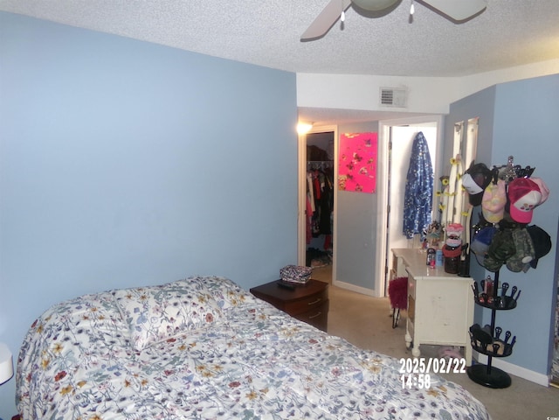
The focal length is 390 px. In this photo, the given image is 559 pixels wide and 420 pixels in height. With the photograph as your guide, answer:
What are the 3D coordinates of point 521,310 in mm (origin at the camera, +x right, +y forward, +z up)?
(1856, 3006, -766)

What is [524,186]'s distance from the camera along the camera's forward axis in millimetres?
2582

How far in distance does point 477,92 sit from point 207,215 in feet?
8.31

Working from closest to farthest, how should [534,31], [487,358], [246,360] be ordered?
[246,360] → [534,31] → [487,358]

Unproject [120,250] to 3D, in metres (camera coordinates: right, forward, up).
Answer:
(-1.05, 2.58, -0.27)

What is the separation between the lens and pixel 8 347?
6.96 ft

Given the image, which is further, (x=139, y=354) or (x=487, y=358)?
(x=487, y=358)

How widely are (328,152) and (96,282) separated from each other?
4.42m

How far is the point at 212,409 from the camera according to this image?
5.47 ft

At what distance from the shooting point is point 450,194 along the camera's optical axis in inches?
144

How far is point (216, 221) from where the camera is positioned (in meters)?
3.08

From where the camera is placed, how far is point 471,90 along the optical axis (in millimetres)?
3801

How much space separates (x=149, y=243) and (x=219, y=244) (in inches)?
23.0

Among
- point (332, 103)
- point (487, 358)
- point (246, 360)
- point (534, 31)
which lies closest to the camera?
point (246, 360)

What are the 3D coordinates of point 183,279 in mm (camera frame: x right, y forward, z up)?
(-693, 2844, -503)

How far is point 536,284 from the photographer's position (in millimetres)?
2926

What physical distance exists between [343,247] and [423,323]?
6.44 ft

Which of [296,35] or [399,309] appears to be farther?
[399,309]

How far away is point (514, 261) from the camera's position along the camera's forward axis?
270cm

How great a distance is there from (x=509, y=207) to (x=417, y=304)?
104 cm

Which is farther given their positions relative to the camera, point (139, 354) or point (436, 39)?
point (436, 39)

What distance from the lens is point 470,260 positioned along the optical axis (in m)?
3.30

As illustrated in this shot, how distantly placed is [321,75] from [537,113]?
175 cm
